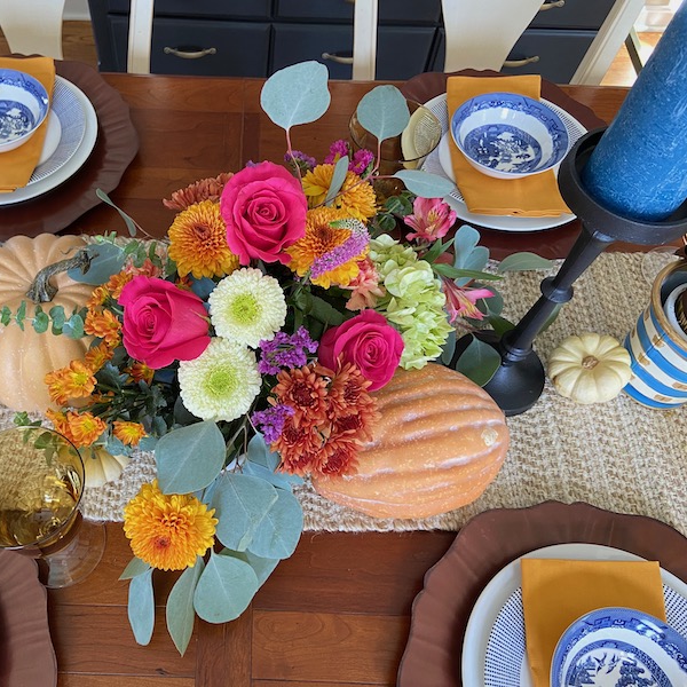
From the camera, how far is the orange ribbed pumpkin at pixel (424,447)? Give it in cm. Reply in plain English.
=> 96.0 centimetres.
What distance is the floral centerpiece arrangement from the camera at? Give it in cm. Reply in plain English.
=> I'd say 86.9 centimetres.
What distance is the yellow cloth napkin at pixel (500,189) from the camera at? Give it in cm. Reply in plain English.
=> Maybe 121.0 centimetres.
